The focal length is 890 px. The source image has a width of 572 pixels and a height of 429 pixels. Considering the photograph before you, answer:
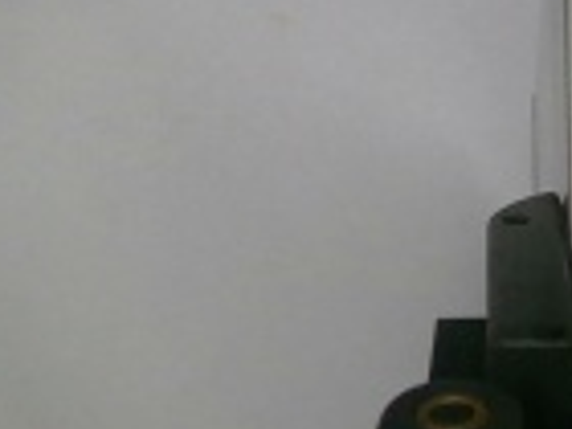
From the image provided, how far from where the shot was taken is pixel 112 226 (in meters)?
0.320

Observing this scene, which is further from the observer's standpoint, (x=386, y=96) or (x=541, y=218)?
(x=386, y=96)

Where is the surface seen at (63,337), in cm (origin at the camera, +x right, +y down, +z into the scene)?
(-6.9, 4.0, 31.6)

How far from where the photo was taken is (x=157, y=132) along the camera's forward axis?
1.063ft

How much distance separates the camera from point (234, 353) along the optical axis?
0.986ft

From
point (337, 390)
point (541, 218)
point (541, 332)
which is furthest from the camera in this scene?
point (337, 390)

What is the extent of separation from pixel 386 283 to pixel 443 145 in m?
0.051

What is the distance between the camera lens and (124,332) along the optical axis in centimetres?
31.1

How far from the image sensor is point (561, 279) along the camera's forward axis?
84 millimetres

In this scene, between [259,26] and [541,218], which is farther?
[259,26]

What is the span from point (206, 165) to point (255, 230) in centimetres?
2.9

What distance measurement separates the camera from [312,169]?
0.308 m

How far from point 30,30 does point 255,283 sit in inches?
4.87

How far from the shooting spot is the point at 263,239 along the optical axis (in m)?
0.307

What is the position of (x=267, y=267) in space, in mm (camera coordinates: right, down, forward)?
(-5, 17, 304)

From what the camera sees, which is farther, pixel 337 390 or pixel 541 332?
pixel 337 390

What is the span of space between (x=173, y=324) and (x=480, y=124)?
120mm

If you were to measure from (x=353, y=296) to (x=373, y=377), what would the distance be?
2.7cm

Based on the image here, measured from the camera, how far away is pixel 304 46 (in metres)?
0.318

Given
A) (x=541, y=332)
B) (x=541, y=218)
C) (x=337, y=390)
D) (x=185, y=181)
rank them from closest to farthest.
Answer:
(x=541, y=332), (x=541, y=218), (x=337, y=390), (x=185, y=181)

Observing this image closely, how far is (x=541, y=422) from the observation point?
74mm

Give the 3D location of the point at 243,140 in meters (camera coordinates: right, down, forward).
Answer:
(-0.013, -0.025, 0.316)

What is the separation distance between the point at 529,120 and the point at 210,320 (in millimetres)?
124
